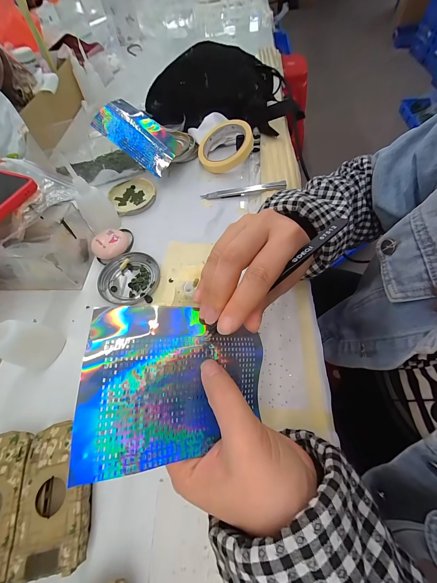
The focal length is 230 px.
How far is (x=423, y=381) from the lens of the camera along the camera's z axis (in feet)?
0.714

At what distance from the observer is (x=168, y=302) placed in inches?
11.42

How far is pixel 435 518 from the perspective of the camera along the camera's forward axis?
0.544 feet

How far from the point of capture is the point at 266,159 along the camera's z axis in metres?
0.413

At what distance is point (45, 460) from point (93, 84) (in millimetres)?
759

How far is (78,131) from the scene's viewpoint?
20.42 inches

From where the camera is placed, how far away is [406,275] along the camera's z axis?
224mm

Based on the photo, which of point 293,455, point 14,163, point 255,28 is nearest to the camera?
point 293,455

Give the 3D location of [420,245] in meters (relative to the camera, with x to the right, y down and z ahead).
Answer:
(0.184, -0.042, 0.210)

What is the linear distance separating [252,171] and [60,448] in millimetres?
452

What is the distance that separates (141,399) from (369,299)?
0.278m

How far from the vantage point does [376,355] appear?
26.7 centimetres

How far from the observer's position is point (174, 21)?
135.7 cm

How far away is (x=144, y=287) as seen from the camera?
304 mm

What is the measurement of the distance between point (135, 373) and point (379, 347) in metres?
0.266

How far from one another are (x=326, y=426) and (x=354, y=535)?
4.37 inches

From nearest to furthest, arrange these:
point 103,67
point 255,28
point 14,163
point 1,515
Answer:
point 1,515 → point 14,163 → point 103,67 → point 255,28

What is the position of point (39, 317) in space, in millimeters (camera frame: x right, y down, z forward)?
(-226, 33, 293)

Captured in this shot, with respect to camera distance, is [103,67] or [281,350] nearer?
[281,350]

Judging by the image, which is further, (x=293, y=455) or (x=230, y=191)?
(x=230, y=191)

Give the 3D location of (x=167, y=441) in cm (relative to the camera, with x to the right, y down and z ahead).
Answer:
(-3.1, 9.3, 14.3)

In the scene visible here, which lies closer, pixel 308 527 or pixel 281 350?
pixel 308 527

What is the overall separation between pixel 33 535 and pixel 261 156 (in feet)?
1.759
